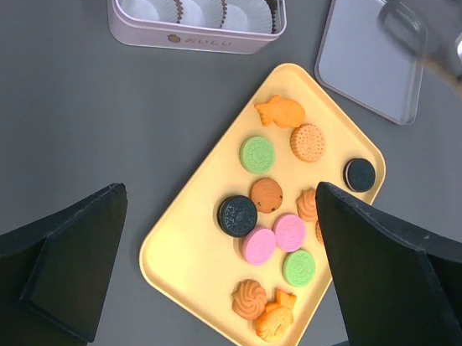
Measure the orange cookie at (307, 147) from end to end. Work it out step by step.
True span ≈ 4.7 cm
Opposite edges: (307, 124), (307, 162)
Apparent span = 162 - 124 = 38 px
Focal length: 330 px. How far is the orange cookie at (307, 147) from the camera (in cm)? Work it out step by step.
Distance = focal length · true span / apparent span = 330 · 4.7 / 38 = 40.8 cm
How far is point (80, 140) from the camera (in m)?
0.315
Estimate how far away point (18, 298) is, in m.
0.073
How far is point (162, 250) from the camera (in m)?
0.334
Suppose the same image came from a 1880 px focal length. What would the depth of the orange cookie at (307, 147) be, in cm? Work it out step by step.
Distance = focal length · true span / apparent span = 1880 · 4.7 / 38 = 232.5 cm
